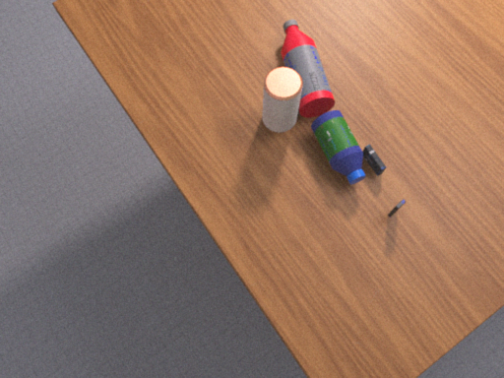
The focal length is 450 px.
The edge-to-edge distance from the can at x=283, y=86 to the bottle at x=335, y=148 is 32 mm.
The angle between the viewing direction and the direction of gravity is 21 deg.
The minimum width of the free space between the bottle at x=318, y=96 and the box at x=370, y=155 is 100 mm.
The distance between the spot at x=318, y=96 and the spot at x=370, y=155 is 141 mm.
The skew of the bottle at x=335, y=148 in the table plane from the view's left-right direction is 68 deg.
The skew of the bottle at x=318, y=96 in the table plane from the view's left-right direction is 77 deg.
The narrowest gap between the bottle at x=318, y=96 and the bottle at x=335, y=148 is 23 mm.
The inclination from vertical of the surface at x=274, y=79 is 89 deg.
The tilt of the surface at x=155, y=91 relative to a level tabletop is 0 deg.
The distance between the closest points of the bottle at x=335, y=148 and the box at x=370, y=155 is 11 mm.
